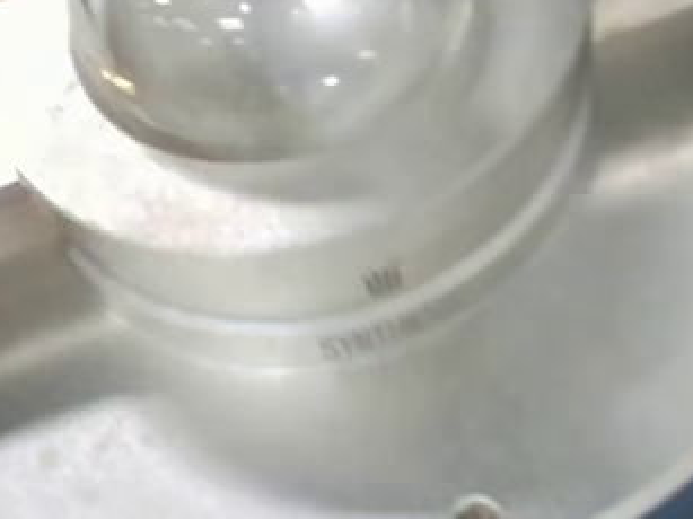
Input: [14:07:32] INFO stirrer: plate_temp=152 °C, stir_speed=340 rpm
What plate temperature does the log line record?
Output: The log line records a plate temperature of 152 °C.
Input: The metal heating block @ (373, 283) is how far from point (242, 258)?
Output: 18 millimetres.
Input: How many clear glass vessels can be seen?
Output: Just one.
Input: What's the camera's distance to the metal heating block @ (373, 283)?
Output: 173 millimetres.
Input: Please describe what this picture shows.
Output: A blurry close-up shows a clear, rounded glass vessel sitting in a silvery metal holder with dark lettering on its side.
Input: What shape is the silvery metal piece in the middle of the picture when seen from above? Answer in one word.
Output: Round
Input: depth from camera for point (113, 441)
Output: 181 millimetres.
